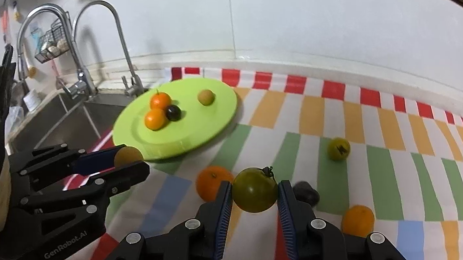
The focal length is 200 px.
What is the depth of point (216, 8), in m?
0.337
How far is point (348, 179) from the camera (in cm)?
21.3
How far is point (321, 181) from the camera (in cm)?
21.6
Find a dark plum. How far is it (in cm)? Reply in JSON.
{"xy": [305, 192], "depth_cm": 18.0}
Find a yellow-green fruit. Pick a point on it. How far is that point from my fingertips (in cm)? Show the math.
Where the fingertips would meet: at (256, 187), depth ≈ 12.9 cm
Yellow-green fruit: at (339, 149), depth ≈ 22.4 cm
Ahead = object depth − fingertip depth = 22.4 − 12.9 = 9.5 cm
Right of the fingertips ≈ 9.9 cm
Down from the fingertips ≈ -1.6 cm
Distance = √(ahead² + right² + down²) = √(9.5² + 9.9² + (-1.6)²) = 13.8 cm
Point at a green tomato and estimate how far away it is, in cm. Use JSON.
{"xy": [254, 190], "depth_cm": 10.7}
